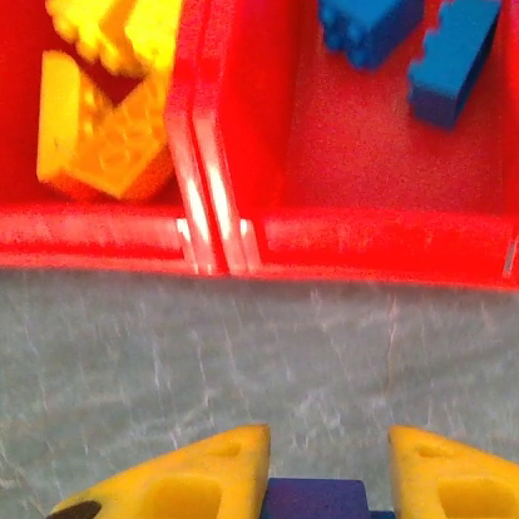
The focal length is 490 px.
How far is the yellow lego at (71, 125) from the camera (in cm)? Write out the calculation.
Real size ≈ 2.6 cm
Edges: (38, 123), (96, 127)
Size in pixels = √((96 − 38)² + (127 − 123)²) = 58 px
Distance = focal length × real size ÷ size in pixels = 490 × 2.6 ÷ 58 = 22.0 cm
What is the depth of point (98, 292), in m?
0.23
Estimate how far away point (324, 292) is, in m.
0.22
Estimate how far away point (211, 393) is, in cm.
21.4
